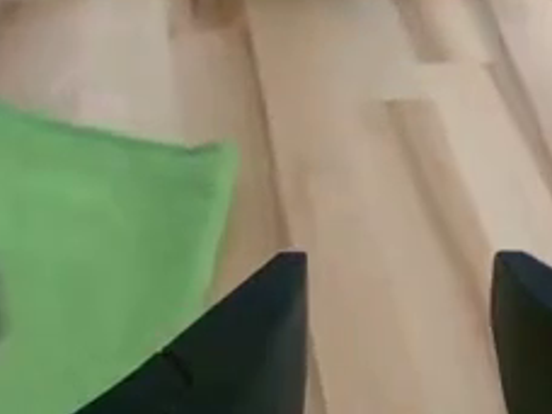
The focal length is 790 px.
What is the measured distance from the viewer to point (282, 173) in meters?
0.38

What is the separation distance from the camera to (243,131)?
15.55 inches

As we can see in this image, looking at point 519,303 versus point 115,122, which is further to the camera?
point 115,122

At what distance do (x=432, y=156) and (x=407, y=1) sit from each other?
132mm

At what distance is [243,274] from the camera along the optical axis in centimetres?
34.1

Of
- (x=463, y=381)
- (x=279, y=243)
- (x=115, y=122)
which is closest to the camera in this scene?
(x=463, y=381)

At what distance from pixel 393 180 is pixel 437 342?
0.09 m

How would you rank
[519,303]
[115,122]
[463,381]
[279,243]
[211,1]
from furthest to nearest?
[211,1], [115,122], [279,243], [463,381], [519,303]

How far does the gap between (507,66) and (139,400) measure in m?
0.42

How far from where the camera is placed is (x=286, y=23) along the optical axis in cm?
45.5

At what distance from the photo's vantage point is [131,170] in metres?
0.37

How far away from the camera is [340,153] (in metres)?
0.39

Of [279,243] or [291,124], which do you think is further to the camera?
[291,124]

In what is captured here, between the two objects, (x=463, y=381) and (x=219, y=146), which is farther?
(x=219, y=146)

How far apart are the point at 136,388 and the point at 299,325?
0.087 ft

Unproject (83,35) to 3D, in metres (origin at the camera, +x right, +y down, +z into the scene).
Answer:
(-0.102, -0.093, 0.426)

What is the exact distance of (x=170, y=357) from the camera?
0.07 meters

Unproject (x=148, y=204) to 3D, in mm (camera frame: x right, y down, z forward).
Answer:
(-56, -2, 359)

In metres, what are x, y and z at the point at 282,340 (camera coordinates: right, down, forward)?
(0.001, 0.013, 0.081)

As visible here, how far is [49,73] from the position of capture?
15.98 inches

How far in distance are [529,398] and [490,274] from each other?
0.27 m

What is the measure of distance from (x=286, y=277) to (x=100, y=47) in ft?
1.15

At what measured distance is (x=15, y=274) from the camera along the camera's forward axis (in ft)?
1.08
